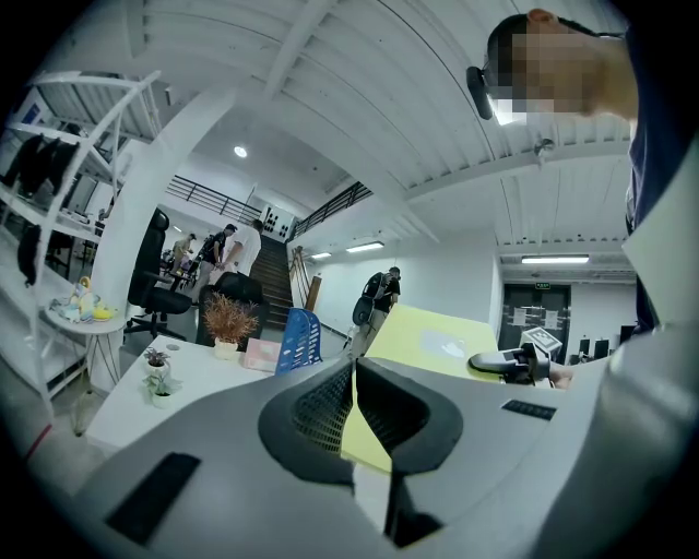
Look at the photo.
- depth reading for the spot at pixel column 344, row 197 (metres): 3.97
- the folder at column 437, row 334 distance from viewpoint (metres): 0.29
- distance from camera to the spot at pixel column 375, row 227 (metres): 3.33
- the spot at pixel column 357, row 200/the spot at pixel column 366, row 274 closer to camera: spot at pixel column 357, row 200
- depth to the spot at pixel column 236, row 188 (metres): 5.37
- the spot at pixel column 412, row 165/the spot at pixel column 355, row 288 closer to camera: spot at pixel column 412, row 165
- line length the folder at column 437, row 334 to the spot at pixel column 355, row 288 (metres): 3.95
